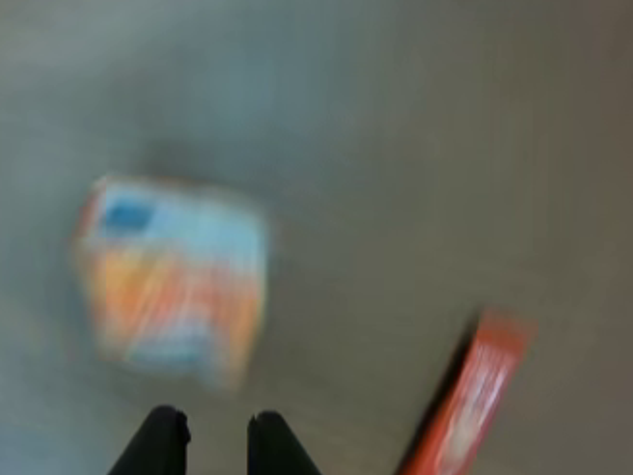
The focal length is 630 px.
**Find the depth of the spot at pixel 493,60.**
29.4 centimetres

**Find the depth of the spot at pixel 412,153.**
29.1 centimetres

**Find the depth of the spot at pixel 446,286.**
30.7 centimetres

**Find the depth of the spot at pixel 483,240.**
30.8 centimetres

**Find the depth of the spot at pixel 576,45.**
30.3 centimetres

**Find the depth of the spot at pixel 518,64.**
29.7 centimetres

